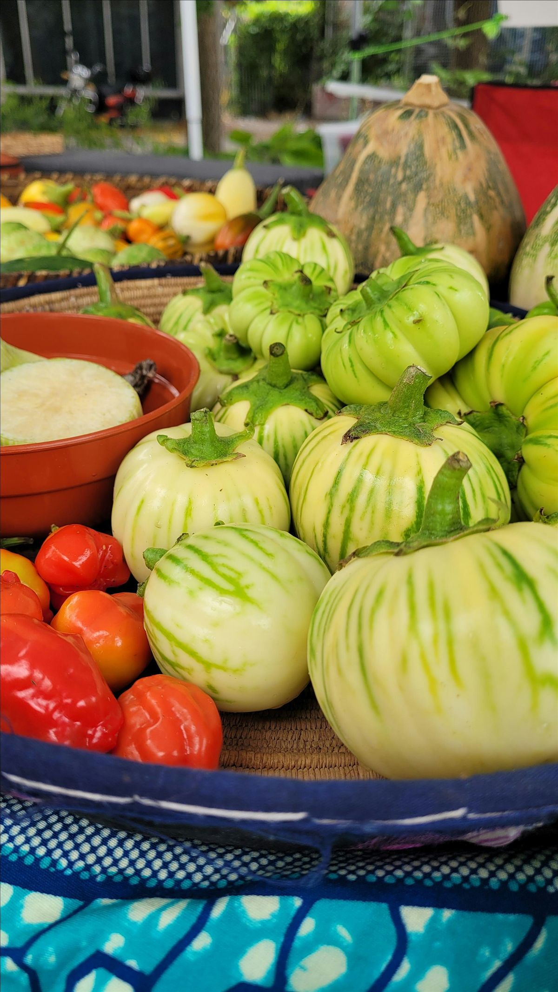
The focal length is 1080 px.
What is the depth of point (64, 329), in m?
0.541
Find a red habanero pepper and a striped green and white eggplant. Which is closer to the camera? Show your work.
Red habanero pepper: pixel (169, 724), depth: about 35.9 cm
Striped green and white eggplant: pixel (386, 473), depth: about 39.9 cm
Depths: 35.9 < 39.9
Closer to the camera: red habanero pepper
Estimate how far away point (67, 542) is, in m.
0.425
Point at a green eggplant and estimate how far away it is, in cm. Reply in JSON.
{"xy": [112, 301], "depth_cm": 55.7}
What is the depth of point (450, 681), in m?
0.328
